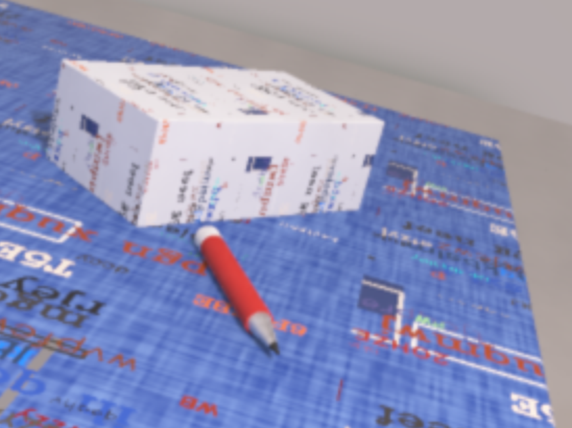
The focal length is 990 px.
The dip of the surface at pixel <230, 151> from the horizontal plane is 90 deg.
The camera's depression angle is 20 deg.
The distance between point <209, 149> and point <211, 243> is 6.6 centimetres.
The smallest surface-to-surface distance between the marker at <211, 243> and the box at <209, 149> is 2.9 centimetres.
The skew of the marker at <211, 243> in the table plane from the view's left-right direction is 70 deg.
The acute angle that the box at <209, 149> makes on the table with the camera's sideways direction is 41 deg.
